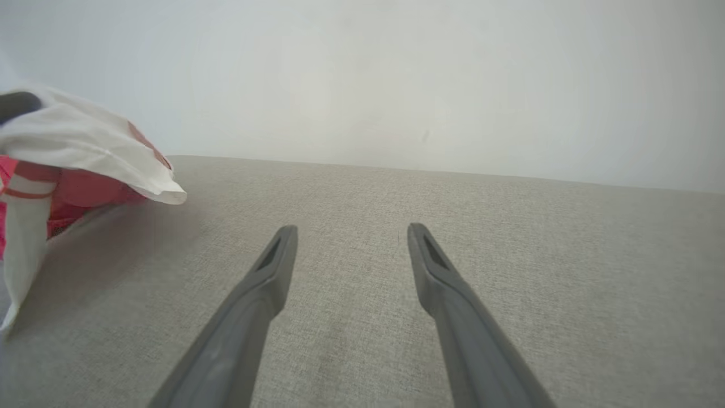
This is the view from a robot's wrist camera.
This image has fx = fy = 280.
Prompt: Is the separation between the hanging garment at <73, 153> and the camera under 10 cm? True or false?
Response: false

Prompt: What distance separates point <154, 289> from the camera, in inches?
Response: 8.2 in

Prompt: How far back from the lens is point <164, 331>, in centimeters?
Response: 17.7 cm

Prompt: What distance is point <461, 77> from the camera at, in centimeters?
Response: 42.2 cm

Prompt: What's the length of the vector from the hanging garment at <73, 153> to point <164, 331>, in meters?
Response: 0.132 m

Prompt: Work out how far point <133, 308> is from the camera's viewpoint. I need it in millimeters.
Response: 194 mm

